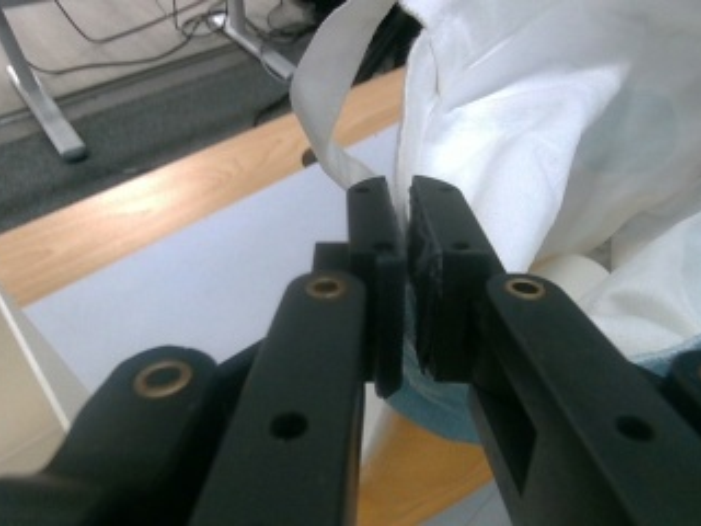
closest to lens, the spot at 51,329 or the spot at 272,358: The spot at 272,358
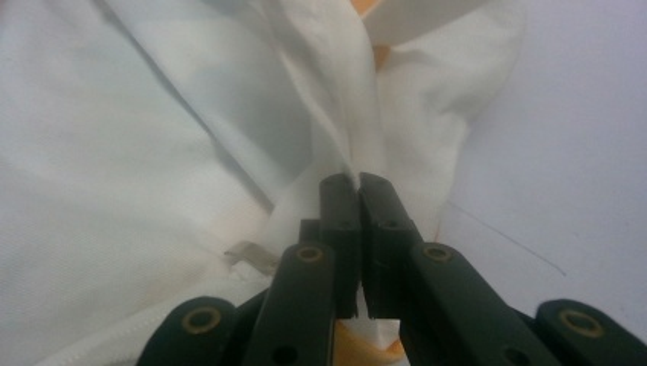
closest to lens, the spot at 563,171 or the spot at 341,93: The spot at 341,93
